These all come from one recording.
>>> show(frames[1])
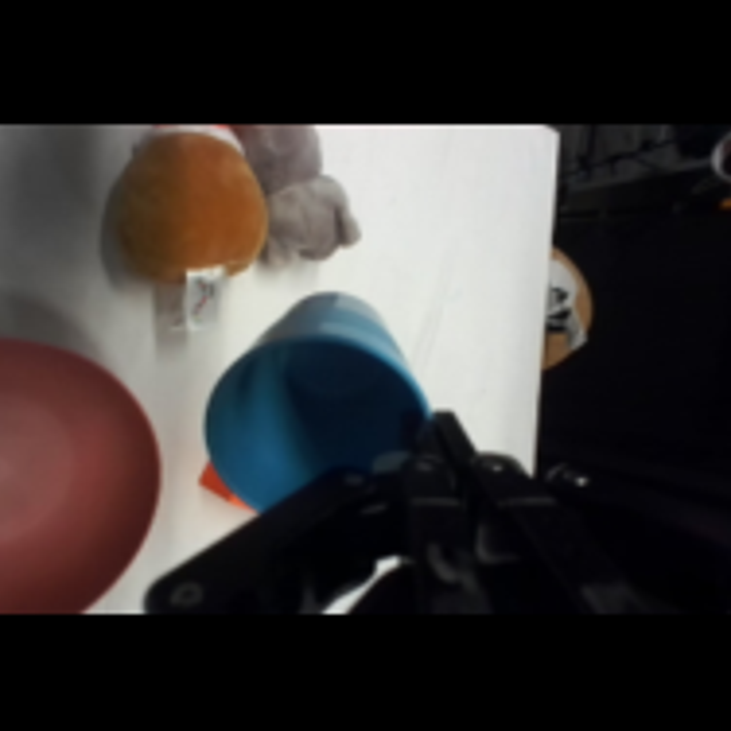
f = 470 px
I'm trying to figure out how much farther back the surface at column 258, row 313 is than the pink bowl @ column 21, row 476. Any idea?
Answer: 11.0 cm.
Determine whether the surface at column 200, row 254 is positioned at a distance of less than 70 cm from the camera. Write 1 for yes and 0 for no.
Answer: 1
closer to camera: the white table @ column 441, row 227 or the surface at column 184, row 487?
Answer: The surface at column 184, row 487.
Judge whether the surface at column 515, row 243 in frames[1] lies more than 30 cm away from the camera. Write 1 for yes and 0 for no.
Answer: 1
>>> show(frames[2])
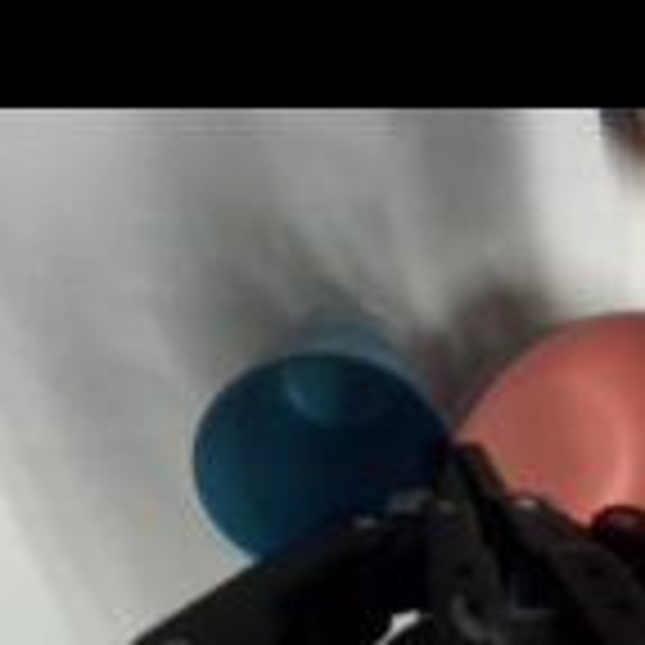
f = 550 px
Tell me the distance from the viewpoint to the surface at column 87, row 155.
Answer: 24.8 cm.
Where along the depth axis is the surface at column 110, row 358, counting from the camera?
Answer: 25.5 cm.
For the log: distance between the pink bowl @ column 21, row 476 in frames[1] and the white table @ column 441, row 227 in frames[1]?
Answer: 46.6 cm.
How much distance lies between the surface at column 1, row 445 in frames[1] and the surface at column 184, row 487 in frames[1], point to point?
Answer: 12.6 cm.
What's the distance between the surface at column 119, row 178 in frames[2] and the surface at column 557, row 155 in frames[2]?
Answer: 20.4 cm.
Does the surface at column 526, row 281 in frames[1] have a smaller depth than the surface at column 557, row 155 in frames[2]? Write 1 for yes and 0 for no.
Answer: 0
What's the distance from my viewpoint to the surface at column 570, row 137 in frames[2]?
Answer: 27.4 cm.
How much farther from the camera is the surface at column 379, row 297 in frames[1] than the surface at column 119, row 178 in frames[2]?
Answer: 24.3 cm.
